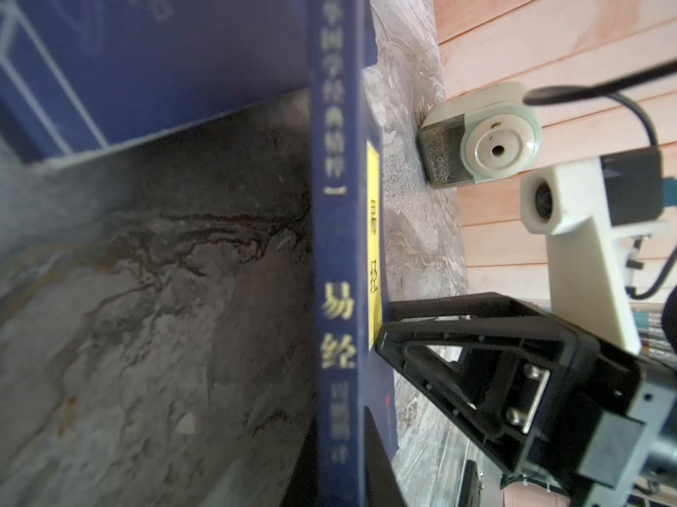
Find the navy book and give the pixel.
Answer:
[336,263]

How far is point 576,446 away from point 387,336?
0.09m

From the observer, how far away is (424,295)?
0.25 metres

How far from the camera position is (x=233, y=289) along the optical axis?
3.79 inches

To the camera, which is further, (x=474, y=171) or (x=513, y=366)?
(x=474, y=171)

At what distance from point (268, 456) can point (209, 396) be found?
0.04 m

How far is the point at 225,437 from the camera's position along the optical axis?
92 mm

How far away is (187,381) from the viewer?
0.271 feet

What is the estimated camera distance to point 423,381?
0.14m

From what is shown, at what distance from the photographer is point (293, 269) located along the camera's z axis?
11.9cm

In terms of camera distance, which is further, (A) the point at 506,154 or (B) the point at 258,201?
(A) the point at 506,154

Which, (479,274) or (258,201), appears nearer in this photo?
(258,201)

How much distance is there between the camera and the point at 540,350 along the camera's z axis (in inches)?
4.83

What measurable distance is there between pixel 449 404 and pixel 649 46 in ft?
1.37

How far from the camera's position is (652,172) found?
0.12 metres

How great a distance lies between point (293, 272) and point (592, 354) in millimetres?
129

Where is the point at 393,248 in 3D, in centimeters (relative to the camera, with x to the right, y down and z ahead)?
(3.9, -0.3, 20.4)

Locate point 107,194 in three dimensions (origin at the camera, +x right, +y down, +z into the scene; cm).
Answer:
(-5.5, -1.3, 6.9)
